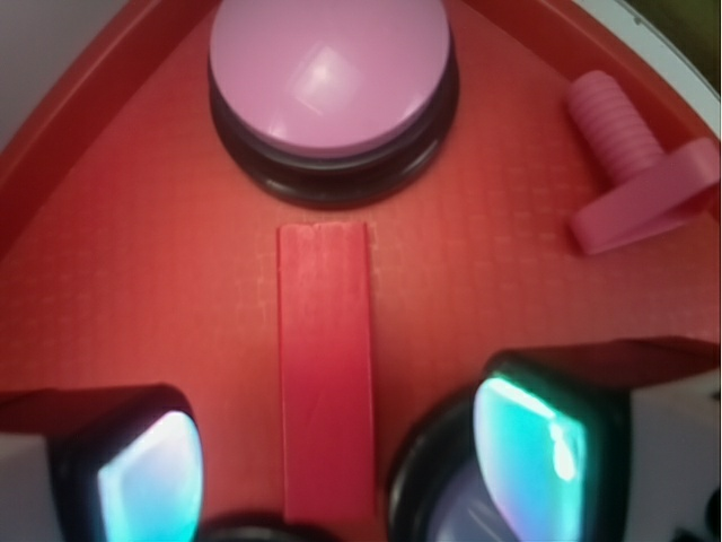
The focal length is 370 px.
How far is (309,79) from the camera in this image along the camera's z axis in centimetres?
10.1

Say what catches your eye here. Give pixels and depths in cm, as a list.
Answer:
- pink button (329, 69): 10.1 cm

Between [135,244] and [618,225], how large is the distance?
6.45 inches

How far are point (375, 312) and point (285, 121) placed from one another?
68 mm

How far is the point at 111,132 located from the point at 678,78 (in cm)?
23.8

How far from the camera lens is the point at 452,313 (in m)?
0.129

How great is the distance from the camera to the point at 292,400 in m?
0.113

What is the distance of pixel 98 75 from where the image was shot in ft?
0.420

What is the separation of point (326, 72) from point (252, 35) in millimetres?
25

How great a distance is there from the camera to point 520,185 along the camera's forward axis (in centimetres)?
13.2

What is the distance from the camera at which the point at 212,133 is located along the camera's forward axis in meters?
0.139

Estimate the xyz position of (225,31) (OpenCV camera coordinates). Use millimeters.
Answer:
(-34, -72, 104)

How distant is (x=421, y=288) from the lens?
0.131m

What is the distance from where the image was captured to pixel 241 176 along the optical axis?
13.7cm

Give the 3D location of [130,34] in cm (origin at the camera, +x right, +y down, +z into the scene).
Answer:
(-7.8, -8.9, 12.8)
